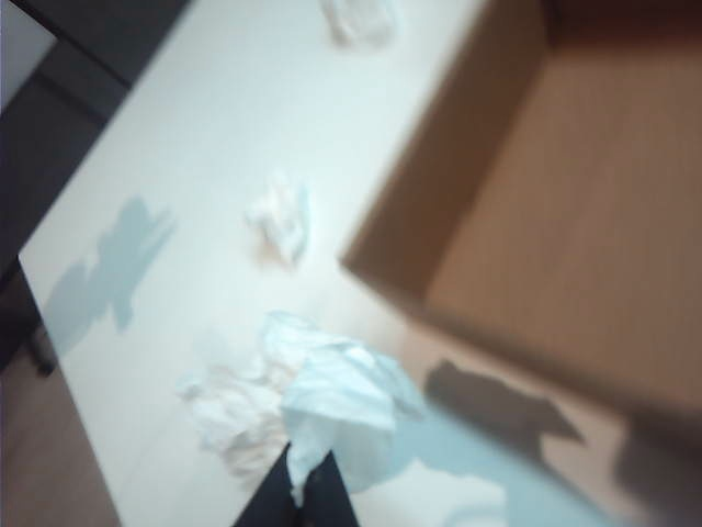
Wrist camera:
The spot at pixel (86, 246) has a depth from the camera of 615 mm.
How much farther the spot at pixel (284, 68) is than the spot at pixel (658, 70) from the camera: 258 mm.
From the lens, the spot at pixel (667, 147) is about 221 mm away.
